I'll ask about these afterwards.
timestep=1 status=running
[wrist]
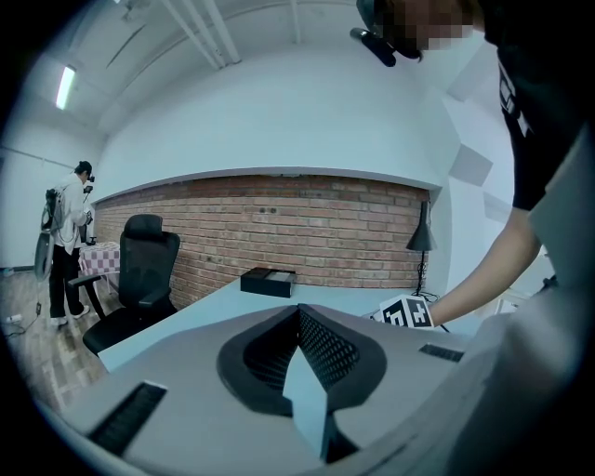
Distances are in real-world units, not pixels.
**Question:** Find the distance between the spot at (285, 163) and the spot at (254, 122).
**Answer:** Somewhere around 0.396 m.

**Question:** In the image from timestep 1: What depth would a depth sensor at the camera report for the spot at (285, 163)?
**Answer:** The camera is 0.706 m from the spot at (285, 163).

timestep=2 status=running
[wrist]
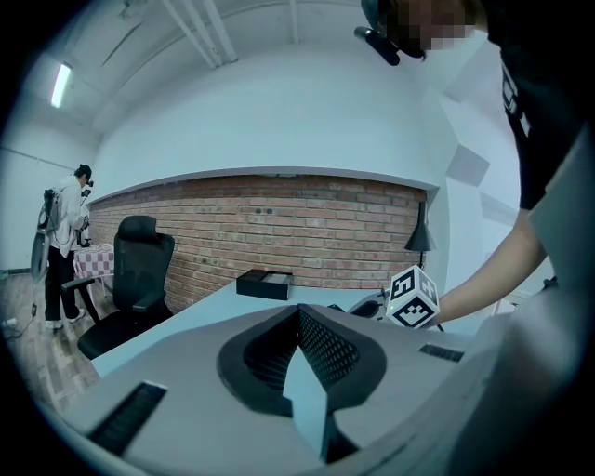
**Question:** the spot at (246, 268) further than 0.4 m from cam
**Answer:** yes

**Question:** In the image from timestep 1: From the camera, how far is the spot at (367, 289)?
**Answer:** Approximately 0.761 m.

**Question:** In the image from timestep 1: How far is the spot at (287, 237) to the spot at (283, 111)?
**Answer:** It's about 0.813 m.

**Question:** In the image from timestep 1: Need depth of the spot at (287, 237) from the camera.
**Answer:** It's roughly 0.838 m from the lens.

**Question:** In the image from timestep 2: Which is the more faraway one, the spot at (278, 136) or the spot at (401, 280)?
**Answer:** The spot at (278, 136), by depth.

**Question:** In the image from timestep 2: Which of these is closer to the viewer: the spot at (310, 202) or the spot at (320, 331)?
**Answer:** Closer: the spot at (320, 331)

